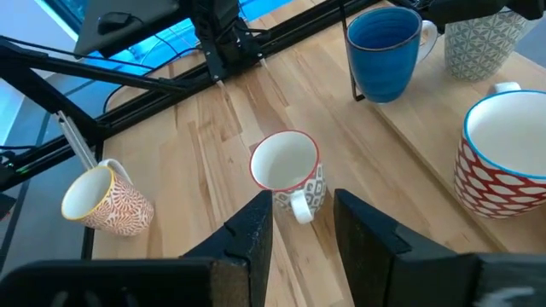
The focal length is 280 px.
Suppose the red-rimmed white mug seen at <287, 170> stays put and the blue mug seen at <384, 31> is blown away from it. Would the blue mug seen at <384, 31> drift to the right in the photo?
yes
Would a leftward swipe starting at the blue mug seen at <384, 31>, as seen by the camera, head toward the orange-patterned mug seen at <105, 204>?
yes
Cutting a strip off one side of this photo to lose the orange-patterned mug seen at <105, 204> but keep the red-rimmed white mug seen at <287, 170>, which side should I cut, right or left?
left
